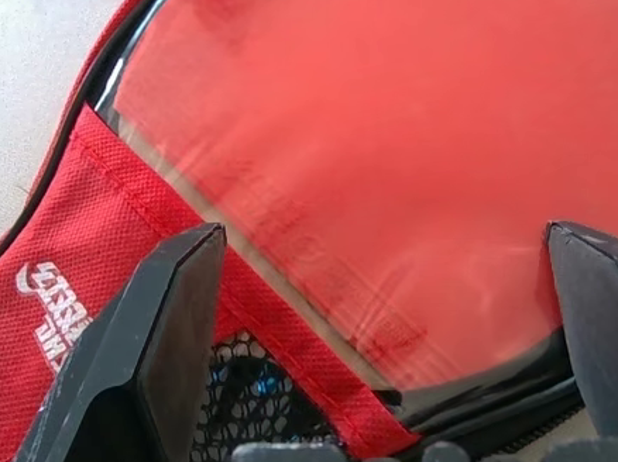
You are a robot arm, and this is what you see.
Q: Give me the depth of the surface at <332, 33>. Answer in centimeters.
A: 15.5 cm
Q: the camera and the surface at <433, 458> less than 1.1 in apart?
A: no
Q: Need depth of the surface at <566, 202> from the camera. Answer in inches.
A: 5.0 in
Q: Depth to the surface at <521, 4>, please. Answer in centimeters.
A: 14.4 cm
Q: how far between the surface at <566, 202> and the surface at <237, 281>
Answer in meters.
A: 0.081 m
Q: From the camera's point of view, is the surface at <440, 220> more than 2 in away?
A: yes
